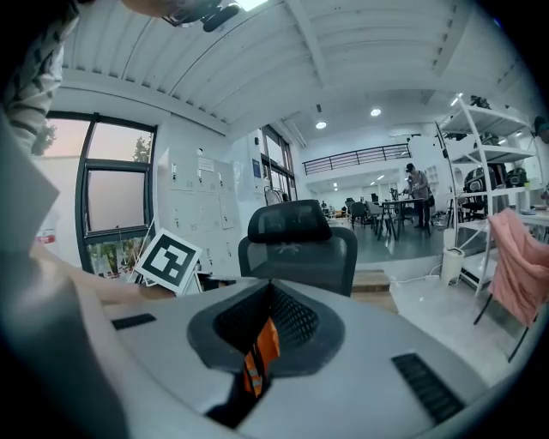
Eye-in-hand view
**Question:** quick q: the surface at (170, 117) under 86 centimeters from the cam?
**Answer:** no

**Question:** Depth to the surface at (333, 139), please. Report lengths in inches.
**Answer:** 175.4

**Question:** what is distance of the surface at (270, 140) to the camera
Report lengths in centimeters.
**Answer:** 448.1

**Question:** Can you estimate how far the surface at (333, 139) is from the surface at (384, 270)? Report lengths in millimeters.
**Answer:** 5104

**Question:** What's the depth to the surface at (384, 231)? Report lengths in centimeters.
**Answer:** 255.2

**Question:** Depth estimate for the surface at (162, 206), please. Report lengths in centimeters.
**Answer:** 110.8

